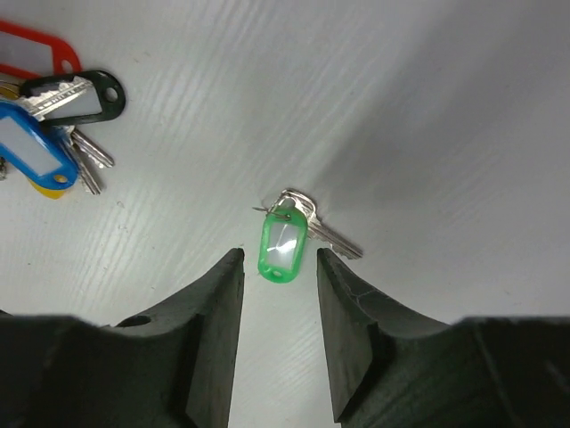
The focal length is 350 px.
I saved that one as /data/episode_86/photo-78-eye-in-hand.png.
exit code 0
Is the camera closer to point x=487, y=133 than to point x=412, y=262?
yep
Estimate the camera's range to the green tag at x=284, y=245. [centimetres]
17.6 cm
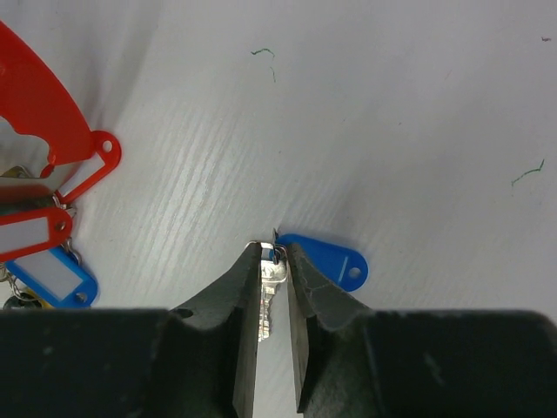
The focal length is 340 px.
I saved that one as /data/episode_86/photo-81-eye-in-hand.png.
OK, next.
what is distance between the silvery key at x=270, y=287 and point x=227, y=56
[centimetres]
11.5 cm
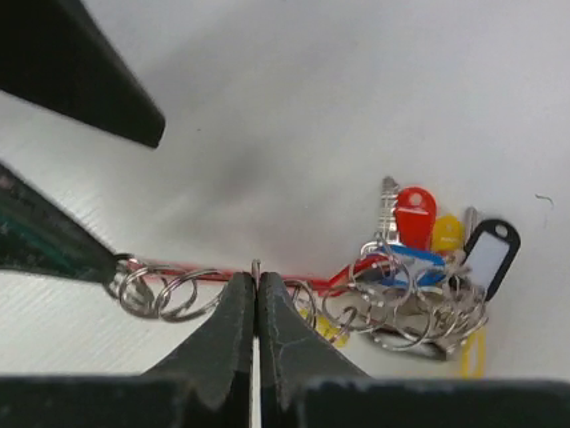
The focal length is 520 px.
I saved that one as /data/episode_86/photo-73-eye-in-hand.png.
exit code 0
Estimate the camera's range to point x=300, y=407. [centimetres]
3.6 cm
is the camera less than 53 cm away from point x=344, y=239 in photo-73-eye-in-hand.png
yep
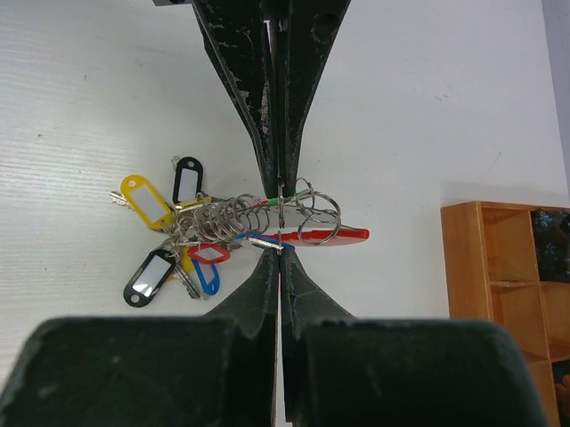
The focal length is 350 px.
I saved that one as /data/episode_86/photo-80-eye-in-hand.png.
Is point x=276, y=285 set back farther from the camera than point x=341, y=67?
nope
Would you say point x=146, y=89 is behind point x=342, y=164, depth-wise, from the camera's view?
nope
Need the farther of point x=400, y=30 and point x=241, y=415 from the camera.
point x=400, y=30
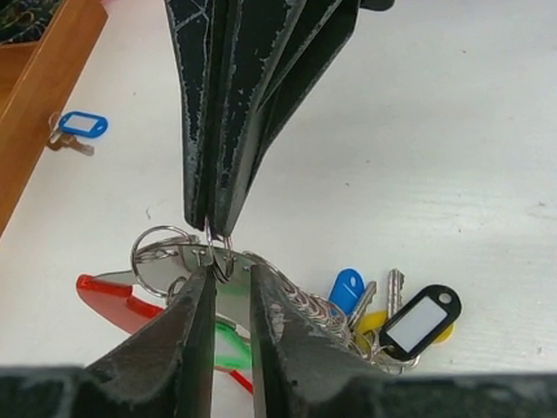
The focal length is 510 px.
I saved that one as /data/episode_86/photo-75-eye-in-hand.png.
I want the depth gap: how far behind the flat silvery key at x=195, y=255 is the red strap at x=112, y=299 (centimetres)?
3.2 cm
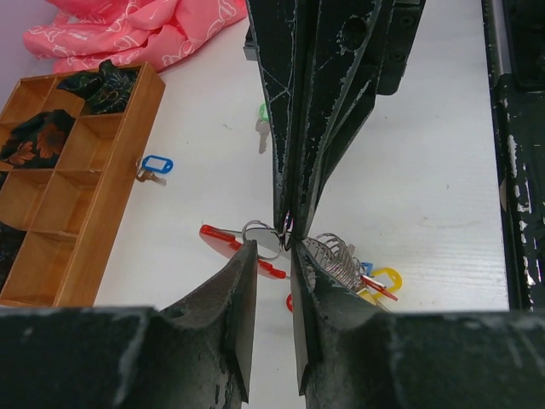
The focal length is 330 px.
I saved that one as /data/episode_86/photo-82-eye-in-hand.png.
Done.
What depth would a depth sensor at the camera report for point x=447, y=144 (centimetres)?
34.4 cm
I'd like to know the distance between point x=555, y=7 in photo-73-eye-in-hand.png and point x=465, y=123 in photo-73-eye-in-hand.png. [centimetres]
7.7 cm
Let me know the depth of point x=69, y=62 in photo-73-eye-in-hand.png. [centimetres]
15.5 cm
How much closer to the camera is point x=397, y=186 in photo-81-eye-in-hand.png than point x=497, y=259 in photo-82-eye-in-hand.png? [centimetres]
13.0 cm
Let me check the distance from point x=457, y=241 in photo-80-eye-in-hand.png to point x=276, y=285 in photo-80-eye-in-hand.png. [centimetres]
33.7 cm
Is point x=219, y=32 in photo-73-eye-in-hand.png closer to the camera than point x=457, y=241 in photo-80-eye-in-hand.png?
yep
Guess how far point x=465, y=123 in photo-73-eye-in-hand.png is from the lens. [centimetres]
26.9 cm
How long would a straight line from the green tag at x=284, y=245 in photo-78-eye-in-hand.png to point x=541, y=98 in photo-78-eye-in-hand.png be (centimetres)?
12.3 cm
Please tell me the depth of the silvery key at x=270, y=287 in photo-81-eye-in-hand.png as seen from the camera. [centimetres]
17.1 cm
